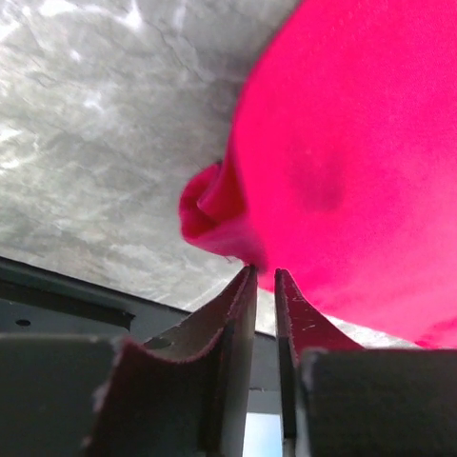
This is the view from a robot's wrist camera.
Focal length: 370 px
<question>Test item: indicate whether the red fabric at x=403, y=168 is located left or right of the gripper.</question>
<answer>Right, as far as I can tell.</answer>
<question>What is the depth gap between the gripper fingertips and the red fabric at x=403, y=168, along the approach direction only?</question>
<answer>0.040 m ahead.</answer>
